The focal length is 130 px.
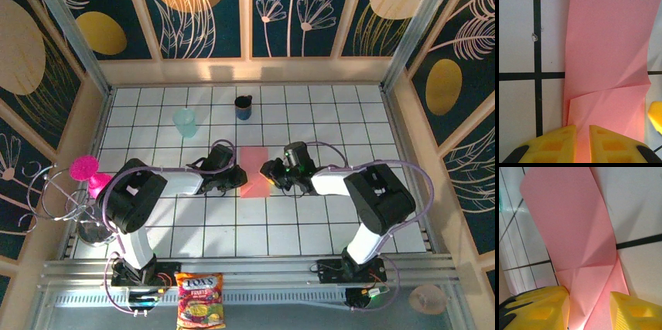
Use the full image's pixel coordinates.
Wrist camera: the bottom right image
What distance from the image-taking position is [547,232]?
0.165 meters

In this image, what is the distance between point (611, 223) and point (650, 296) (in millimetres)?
52

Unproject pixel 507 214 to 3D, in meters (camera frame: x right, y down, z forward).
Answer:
(-0.159, -0.074, 0.298)

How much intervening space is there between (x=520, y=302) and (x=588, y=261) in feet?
0.304

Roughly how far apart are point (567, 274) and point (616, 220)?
0.291 feet

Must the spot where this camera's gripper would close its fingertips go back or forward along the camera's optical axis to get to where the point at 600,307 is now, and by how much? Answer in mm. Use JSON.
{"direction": "forward", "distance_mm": 27}

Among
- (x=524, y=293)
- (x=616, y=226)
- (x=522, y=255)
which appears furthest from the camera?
(x=522, y=255)

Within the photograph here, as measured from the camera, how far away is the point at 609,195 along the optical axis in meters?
0.086

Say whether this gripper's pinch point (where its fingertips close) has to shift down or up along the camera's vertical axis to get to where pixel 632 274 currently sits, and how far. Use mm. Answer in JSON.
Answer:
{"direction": "up", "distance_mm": 18}

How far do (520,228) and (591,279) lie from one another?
18.4cm

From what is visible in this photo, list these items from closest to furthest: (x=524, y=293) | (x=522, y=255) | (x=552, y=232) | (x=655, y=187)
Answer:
1. (x=655, y=187)
2. (x=552, y=232)
3. (x=524, y=293)
4. (x=522, y=255)

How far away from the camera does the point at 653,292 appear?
0.256 feet

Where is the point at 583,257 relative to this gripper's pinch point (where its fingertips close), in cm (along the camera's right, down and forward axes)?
(-0.3, -2.7, 2.9)

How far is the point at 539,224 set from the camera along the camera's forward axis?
0.581 feet

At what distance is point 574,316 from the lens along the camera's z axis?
16.0cm

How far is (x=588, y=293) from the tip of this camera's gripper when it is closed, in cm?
3.6

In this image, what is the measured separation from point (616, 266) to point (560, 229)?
74 millimetres

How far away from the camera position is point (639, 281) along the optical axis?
0.273 ft

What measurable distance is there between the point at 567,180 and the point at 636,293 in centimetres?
10.4

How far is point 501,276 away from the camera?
62.2cm

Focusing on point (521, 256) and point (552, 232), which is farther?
point (521, 256)

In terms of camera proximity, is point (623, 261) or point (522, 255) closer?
point (623, 261)

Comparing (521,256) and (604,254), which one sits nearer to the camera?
(604,254)

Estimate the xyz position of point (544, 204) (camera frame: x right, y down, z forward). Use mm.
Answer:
(-40, -50, 152)

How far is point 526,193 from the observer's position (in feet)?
0.605

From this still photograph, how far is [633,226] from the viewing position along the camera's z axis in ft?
0.256

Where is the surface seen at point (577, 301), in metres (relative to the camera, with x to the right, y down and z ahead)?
(-0.003, 0.058, 0.146)
